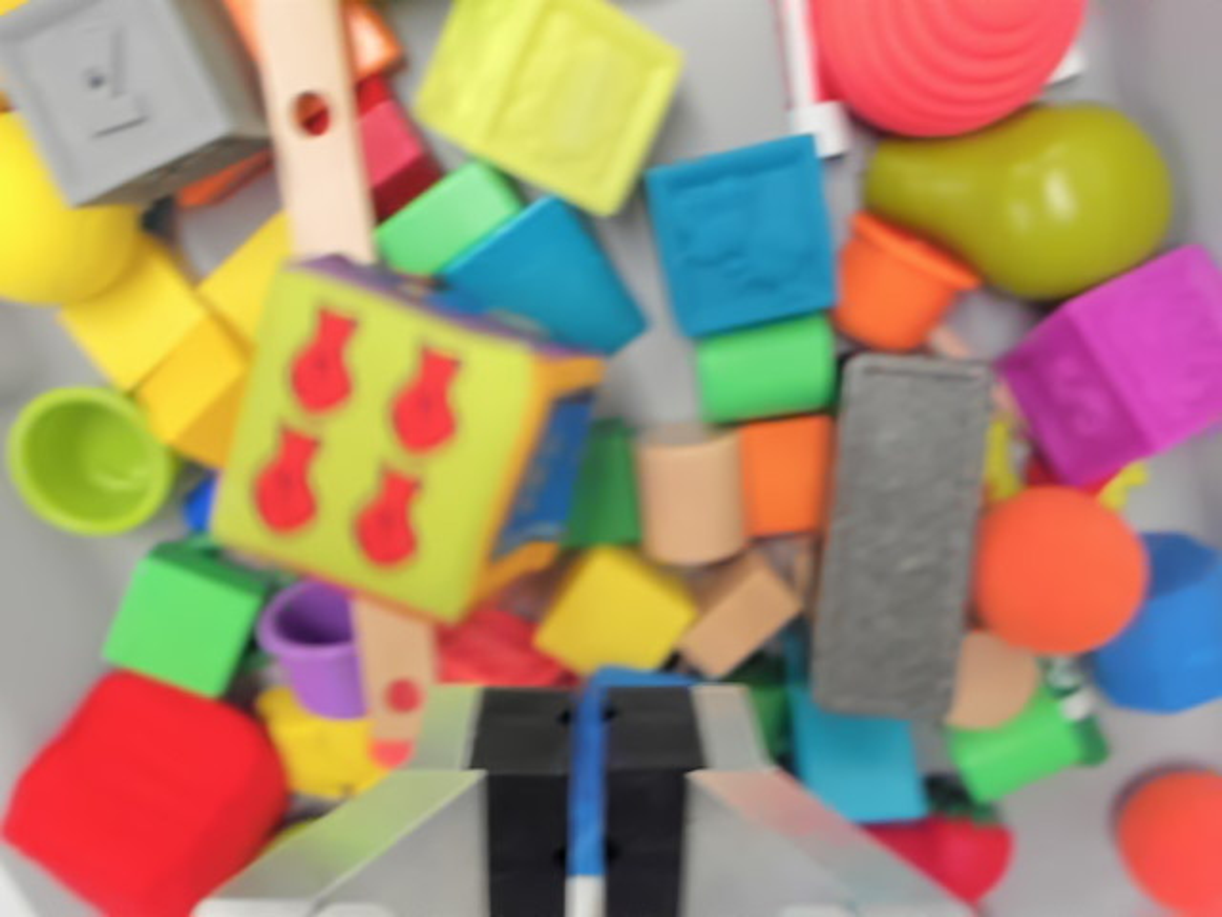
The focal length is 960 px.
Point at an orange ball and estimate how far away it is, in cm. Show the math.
Pixel: (1062, 572)
Opposite edges: (1060, 488), (1060, 652)
Apparent span = 652 − 488 = 164 px
Actual span ≈ 5.8 cm
Depth = focal length × actual span / apparent span = 960 × 5.8 / 164 = 34.0 cm
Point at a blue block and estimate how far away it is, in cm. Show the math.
Pixel: (739, 214)
Opposite edges: (727, 153), (765, 321)
Apparent span = √((765 − 727)² + (321 − 153)²) = 172 px
Actual span ≈ 5.5 cm
Depth = focal length × actual span / apparent span = 960 × 5.5 / 172 = 30.7 cm
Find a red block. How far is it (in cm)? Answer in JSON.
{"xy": [155, 797], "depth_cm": 35.8}
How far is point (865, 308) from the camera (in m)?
0.336
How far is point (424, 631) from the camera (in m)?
0.346
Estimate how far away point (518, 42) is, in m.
0.281
